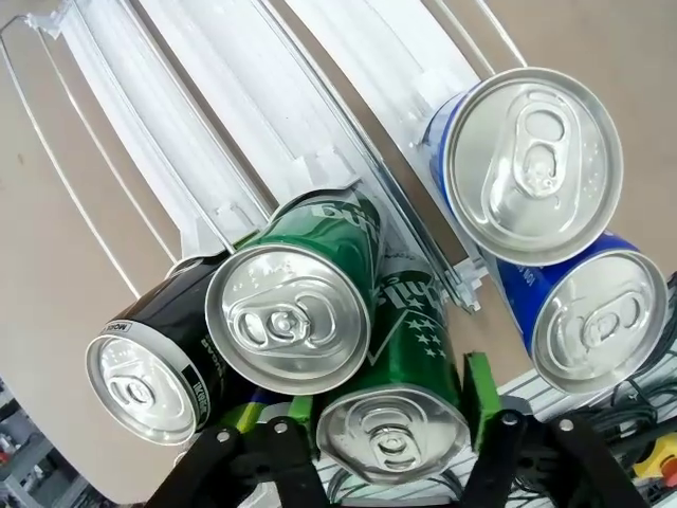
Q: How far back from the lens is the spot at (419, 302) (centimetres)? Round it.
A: 16
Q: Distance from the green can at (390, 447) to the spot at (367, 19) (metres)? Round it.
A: 0.22
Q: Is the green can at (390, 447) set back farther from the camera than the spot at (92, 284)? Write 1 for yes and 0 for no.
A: 0
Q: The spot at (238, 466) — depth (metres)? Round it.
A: 0.09
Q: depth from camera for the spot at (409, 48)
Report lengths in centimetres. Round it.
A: 20
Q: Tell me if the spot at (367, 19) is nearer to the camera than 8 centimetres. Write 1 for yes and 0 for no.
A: 0
